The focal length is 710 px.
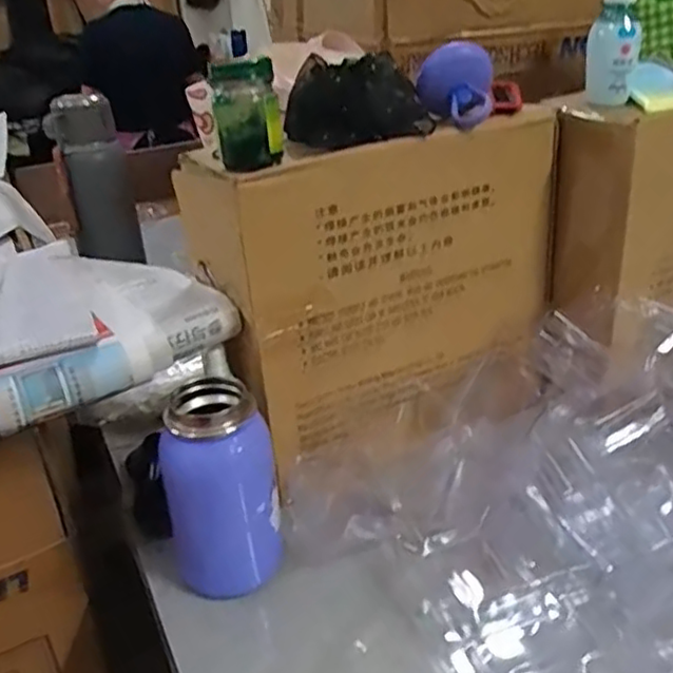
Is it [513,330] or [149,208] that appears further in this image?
[149,208]

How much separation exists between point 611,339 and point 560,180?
13.9cm

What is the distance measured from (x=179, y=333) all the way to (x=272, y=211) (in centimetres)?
10.8

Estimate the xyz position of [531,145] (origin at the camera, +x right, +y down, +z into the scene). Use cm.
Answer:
(15.5, -15.2, 56.7)

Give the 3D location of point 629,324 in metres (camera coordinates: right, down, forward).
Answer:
(0.247, -0.010, 0.602)

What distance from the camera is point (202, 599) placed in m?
0.50

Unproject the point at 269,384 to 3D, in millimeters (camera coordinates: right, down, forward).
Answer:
(-50, 36, 538)

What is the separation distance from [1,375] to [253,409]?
159mm

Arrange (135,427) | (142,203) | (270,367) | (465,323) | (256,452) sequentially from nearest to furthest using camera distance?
1. (256,452)
2. (270,367)
3. (465,323)
4. (135,427)
5. (142,203)

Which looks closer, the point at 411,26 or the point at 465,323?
the point at 465,323

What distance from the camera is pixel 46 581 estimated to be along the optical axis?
58.5cm

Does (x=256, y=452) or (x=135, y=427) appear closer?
(x=256, y=452)

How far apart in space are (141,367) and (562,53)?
1.937ft

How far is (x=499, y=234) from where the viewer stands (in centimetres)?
59.3

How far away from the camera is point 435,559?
50.1 cm

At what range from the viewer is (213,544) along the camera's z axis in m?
0.49

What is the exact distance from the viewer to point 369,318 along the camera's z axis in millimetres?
556

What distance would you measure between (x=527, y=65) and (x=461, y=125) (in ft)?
0.99

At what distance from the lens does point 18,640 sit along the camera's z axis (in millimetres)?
595

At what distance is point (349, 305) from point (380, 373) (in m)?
0.07

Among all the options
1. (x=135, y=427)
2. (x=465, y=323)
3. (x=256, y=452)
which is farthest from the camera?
(x=135, y=427)

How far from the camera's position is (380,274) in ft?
1.79

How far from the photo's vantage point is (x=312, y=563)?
1.686ft
